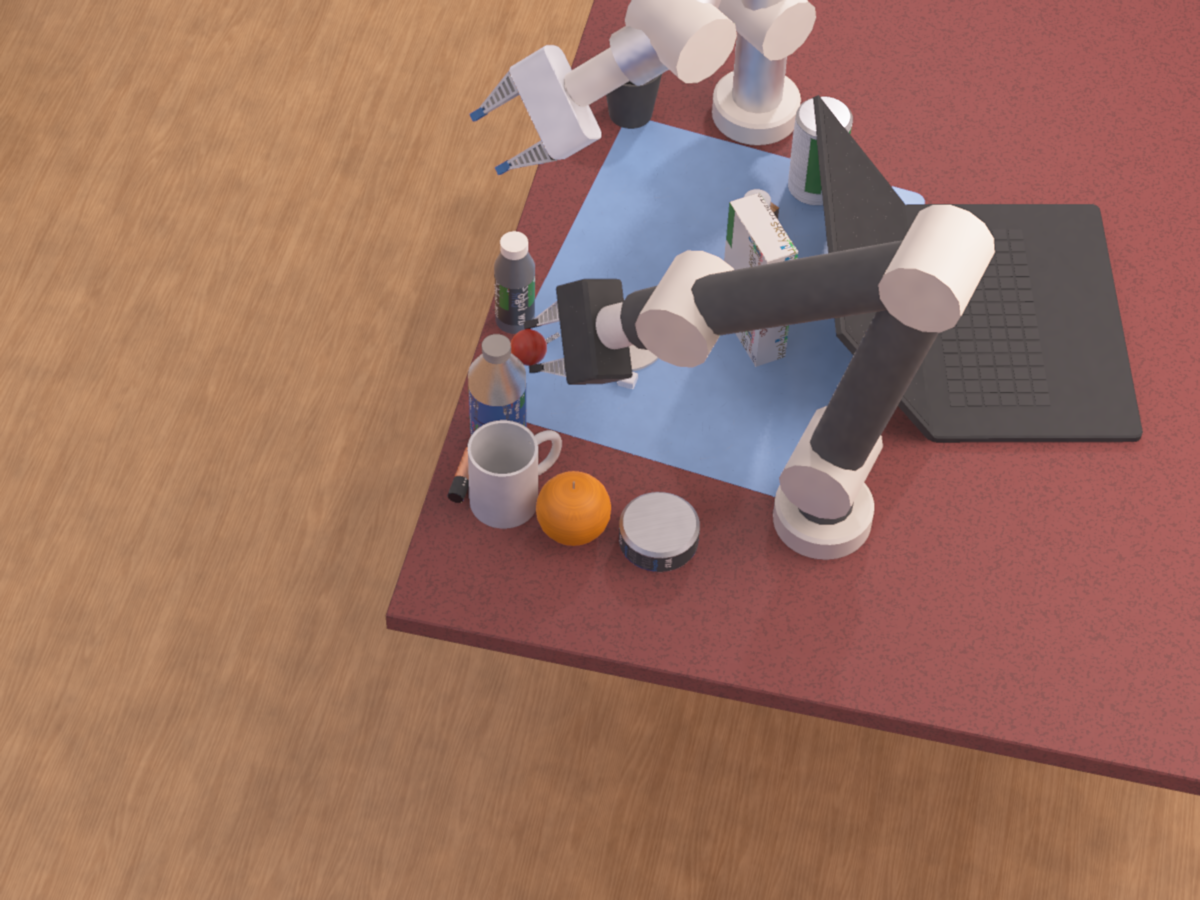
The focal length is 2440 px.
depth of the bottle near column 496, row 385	8.4 ft
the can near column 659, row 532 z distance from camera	8.4 ft
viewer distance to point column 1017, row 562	8.5 ft
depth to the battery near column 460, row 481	8.6 ft
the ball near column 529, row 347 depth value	8.6 ft
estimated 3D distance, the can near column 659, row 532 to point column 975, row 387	1.4 ft
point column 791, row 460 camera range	8.2 ft
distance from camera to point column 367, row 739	10.3 ft
